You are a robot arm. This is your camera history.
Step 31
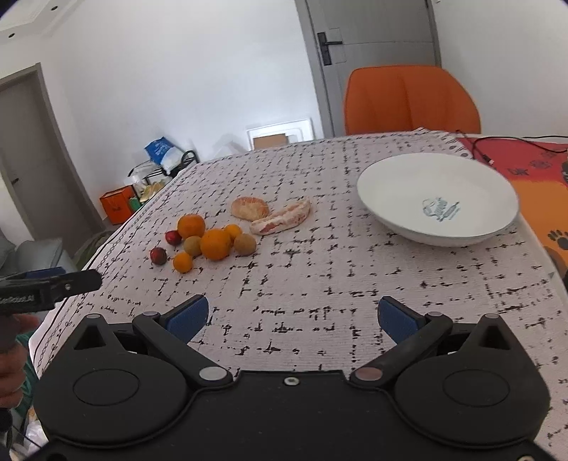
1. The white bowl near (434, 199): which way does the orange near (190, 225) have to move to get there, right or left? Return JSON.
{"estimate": "right"}
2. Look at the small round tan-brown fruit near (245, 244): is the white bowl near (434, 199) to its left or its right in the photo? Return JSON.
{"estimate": "right"}
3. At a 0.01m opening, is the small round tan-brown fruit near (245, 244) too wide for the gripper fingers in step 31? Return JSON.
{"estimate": true}
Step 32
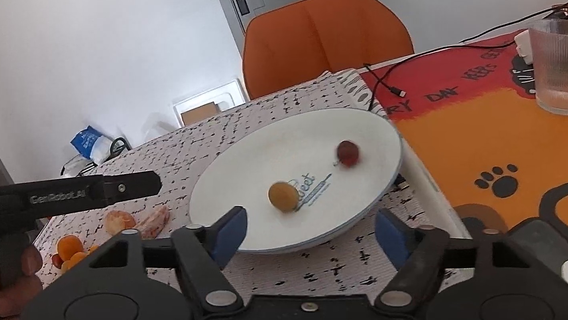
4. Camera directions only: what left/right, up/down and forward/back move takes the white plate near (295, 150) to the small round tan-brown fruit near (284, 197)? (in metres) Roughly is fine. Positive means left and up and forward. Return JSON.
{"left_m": 0.01, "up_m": -0.04, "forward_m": -0.08}
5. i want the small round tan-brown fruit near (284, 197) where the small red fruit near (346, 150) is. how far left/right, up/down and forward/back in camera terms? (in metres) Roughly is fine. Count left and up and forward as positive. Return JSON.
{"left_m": -0.06, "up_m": 0.04, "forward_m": 0.03}
